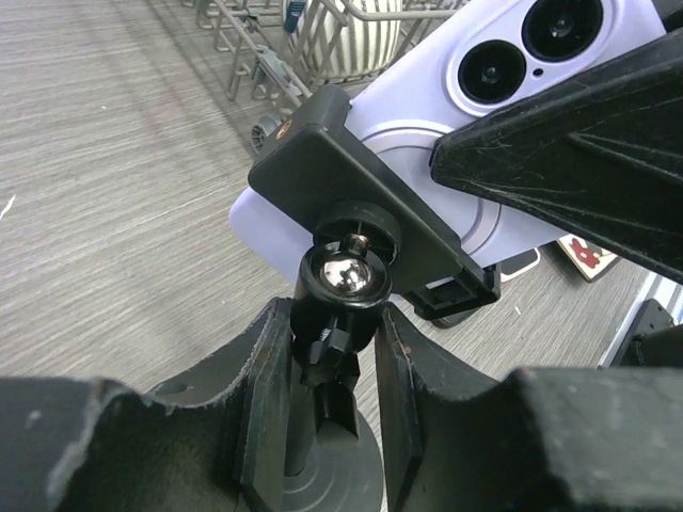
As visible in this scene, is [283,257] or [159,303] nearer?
[283,257]

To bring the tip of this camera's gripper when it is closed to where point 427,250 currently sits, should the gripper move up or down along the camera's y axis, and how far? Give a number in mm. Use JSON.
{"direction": "up", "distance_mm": 21}

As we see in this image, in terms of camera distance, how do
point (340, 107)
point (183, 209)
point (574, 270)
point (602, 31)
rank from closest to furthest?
point (602, 31) → point (340, 107) → point (183, 209) → point (574, 270)

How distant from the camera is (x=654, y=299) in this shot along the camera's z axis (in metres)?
0.505

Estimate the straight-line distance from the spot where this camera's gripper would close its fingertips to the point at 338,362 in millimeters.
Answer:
32

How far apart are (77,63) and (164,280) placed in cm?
20.2

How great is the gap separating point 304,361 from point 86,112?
0.299m

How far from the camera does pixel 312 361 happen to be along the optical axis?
117mm

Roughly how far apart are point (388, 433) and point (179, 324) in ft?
0.649

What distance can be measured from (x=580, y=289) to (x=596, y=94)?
432mm

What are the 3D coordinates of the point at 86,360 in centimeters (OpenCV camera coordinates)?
(-14.7, 5.9, 23.9)

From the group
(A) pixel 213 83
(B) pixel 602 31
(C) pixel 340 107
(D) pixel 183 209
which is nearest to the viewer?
(B) pixel 602 31

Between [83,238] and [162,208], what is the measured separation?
55mm

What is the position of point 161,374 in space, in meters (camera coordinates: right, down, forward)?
(-0.109, 0.071, 0.252)

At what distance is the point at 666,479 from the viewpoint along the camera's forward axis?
3.0 cm

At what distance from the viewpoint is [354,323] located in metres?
0.118

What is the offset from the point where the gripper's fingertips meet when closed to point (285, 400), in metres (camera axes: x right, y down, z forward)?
(-0.014, 0.024, -0.024)

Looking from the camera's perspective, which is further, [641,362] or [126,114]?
[641,362]

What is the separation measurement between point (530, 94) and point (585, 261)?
0.426m

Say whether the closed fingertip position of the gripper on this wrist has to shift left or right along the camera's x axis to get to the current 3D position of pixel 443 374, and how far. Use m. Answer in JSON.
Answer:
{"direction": "right", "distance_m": 0.023}

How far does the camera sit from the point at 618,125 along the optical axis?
96mm

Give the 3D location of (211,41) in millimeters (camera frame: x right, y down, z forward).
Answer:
(-129, -215, 410)

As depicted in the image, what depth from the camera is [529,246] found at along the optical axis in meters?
0.139

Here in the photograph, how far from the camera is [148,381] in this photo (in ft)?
0.812

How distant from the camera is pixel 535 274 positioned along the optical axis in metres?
0.444

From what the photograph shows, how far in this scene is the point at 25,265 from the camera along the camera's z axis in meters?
0.249

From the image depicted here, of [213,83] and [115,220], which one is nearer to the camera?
[115,220]
